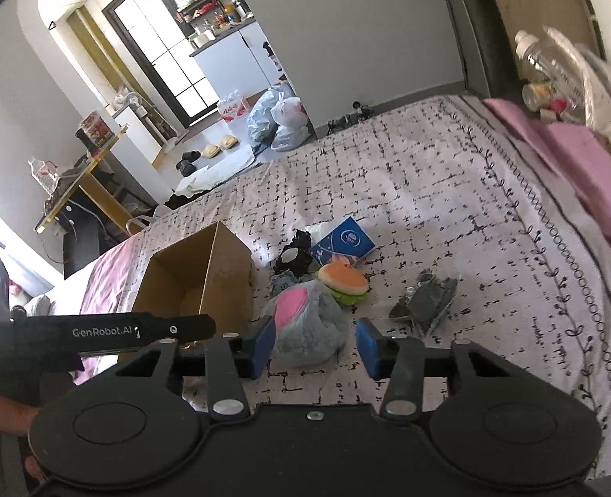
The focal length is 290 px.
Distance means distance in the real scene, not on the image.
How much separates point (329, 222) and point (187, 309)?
0.876 ft

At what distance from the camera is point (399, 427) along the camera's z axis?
4.9 cm

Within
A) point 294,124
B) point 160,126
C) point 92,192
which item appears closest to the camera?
point 92,192

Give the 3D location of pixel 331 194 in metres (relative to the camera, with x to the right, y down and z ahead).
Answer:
(0.043, -0.091, 0.488)

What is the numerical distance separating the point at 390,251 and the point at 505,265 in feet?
0.480

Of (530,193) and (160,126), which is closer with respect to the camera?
(530,193)

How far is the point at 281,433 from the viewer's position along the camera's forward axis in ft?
0.161

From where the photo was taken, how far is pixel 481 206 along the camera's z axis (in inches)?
12.82

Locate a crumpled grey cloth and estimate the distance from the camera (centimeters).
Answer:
[425, 302], 26.2 centimeters

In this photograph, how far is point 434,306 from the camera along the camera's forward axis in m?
0.254

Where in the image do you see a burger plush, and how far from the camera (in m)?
(343, 284), 0.318 m

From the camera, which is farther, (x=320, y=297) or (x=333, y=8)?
(x=333, y=8)

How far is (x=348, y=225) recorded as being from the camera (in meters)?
0.375

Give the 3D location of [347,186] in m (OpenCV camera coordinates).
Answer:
(0.070, -0.103, 0.481)

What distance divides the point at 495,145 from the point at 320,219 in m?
0.302

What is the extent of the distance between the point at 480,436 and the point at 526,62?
2.212ft

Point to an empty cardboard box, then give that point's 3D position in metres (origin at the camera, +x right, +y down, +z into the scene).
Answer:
(197, 276), at (-0.179, 0.046, 0.463)

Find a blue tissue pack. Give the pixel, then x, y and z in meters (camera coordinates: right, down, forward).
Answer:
(343, 243), at (0.048, -0.007, 0.369)

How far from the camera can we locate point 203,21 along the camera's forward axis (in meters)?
2.097

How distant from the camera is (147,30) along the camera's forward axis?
2.113 metres

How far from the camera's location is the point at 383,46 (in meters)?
1.174

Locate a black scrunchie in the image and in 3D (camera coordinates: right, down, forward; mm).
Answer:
(294,256), at (-15, 11, 394)

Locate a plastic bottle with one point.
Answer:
(543,60)
